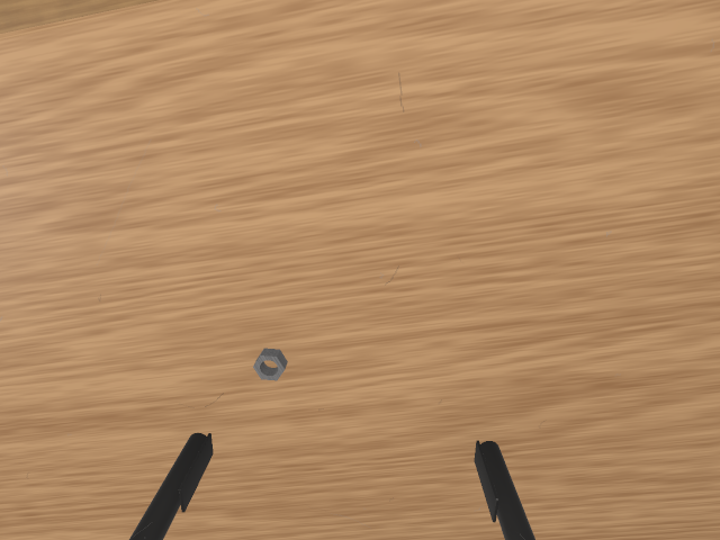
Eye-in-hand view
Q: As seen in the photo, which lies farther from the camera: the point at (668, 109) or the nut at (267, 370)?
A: The nut at (267, 370)
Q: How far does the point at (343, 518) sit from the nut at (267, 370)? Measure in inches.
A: Roughly 3.0 in
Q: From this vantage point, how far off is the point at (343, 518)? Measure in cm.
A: Roughly 18.0 cm
